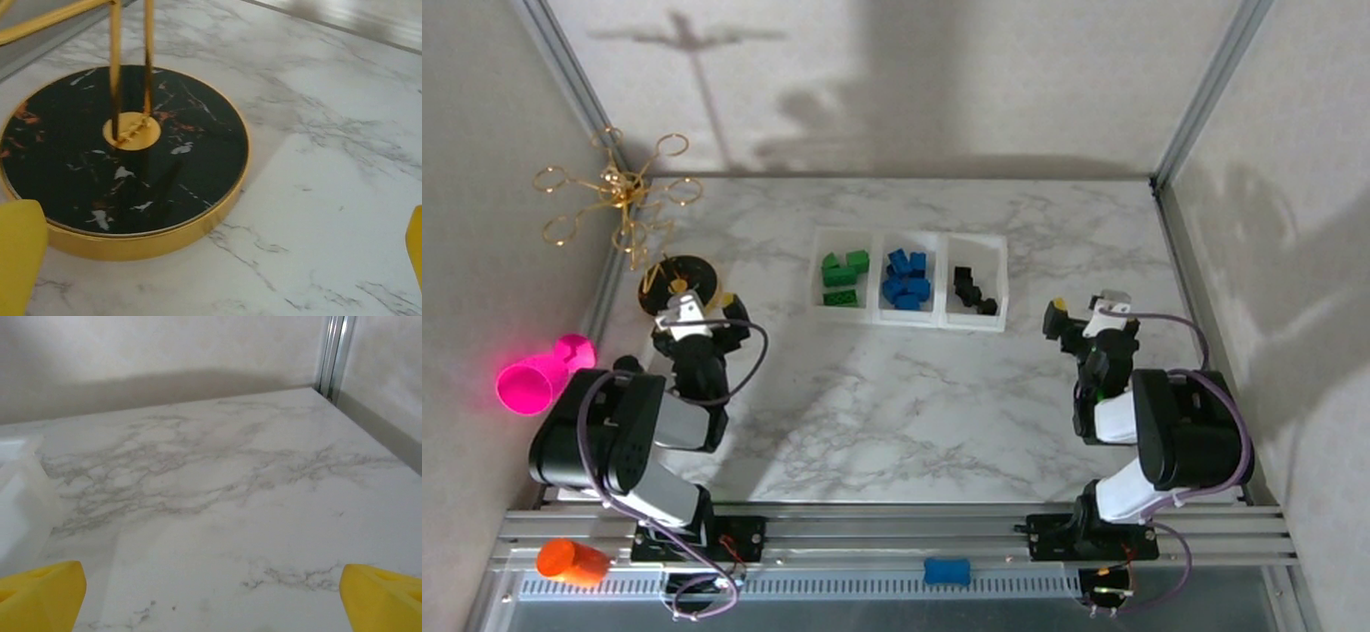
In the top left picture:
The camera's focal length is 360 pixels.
tool tip to the round black-and-gold dish located at (123,147) along axis	11.0 cm.
lateral correction for the round black-and-gold dish located at (123,147)	Left 6.4 cm.
